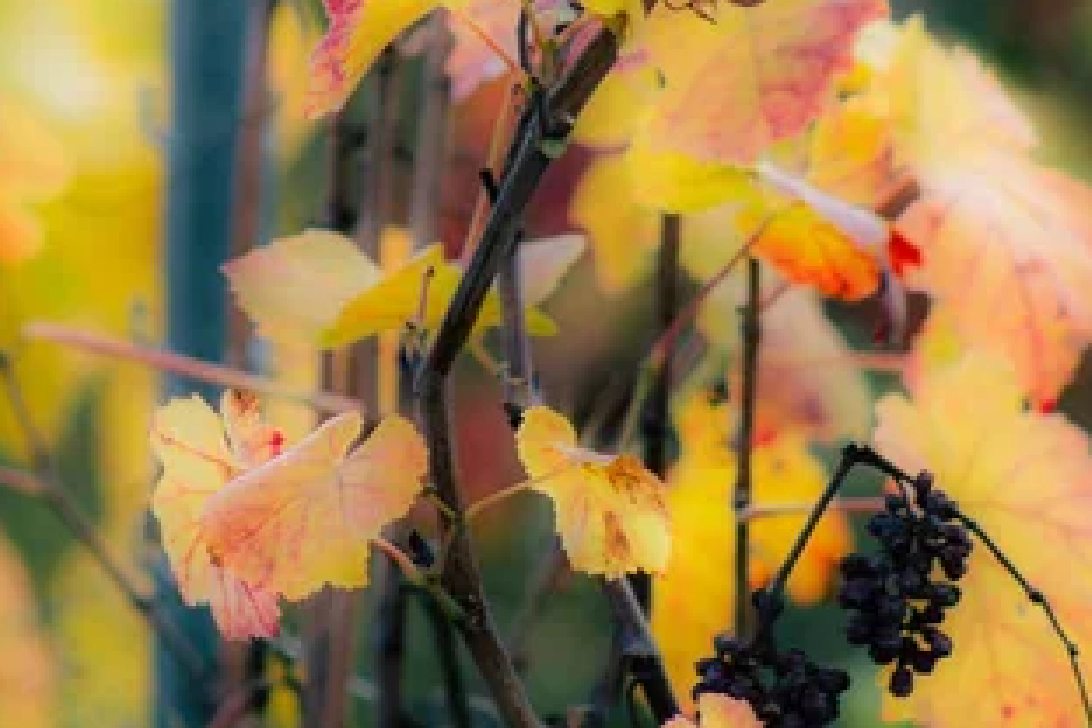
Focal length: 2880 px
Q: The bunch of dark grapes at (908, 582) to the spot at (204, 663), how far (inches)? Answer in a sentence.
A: The distance is about 14.0 inches.
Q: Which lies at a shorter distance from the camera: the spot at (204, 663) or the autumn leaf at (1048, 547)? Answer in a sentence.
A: The autumn leaf at (1048, 547) is the nearer one.
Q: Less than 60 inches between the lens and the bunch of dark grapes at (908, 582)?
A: Yes
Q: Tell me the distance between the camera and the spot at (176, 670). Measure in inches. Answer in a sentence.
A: It's roughly 42.5 inches from the lens.
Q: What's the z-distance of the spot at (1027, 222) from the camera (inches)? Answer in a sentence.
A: It's 35.1 inches away.
